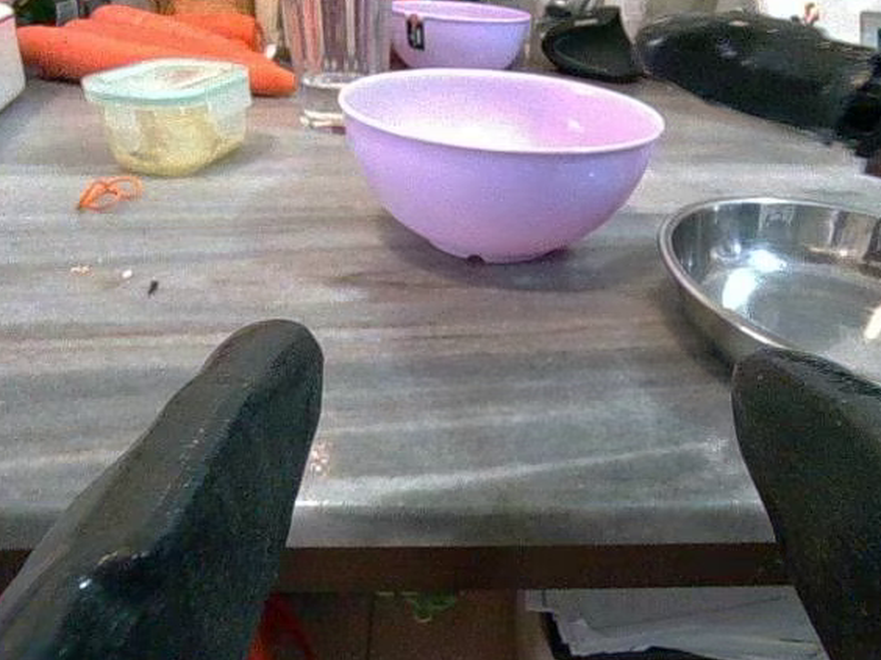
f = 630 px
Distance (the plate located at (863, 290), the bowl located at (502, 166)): 0.164 metres
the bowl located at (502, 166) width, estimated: 0.113 metres
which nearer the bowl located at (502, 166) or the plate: The bowl
